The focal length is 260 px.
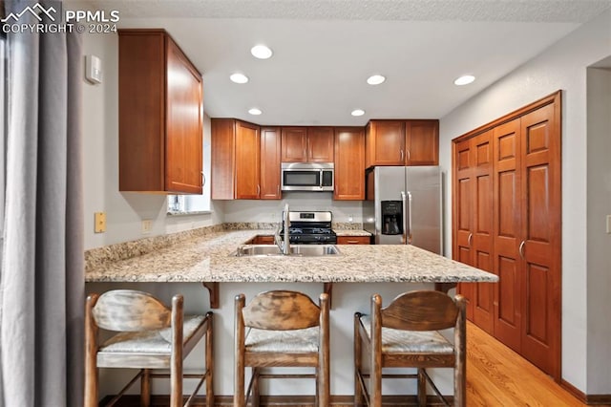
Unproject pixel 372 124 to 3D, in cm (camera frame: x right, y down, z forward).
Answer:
(89, -104, 344)

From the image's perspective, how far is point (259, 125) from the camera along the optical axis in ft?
12.2

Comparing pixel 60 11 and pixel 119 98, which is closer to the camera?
pixel 60 11

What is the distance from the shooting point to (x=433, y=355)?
1.16 m

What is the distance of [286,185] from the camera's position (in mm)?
3697

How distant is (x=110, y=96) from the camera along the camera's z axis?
1.59 meters

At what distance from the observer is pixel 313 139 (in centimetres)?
374

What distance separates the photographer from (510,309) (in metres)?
2.27

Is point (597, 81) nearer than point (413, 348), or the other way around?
point (413, 348)

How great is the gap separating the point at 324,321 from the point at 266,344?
0.97ft

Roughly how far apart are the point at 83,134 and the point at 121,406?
5.22ft

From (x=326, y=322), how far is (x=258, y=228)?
9.82 ft

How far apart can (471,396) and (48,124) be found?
2.78 meters

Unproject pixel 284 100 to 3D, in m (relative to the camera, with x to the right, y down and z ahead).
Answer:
(-0.23, -1.09, 2.77)

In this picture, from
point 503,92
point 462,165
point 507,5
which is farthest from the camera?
point 462,165

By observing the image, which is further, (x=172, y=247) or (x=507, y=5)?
(x=172, y=247)

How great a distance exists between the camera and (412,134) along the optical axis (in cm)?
343

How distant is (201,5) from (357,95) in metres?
1.60

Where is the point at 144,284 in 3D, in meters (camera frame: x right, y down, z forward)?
(-0.95, 0.48, 1.54)

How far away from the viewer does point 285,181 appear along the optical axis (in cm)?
370

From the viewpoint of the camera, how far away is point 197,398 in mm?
1612

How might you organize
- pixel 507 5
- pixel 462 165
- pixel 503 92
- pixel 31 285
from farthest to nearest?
pixel 462 165, pixel 503 92, pixel 507 5, pixel 31 285

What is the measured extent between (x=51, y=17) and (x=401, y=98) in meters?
2.66
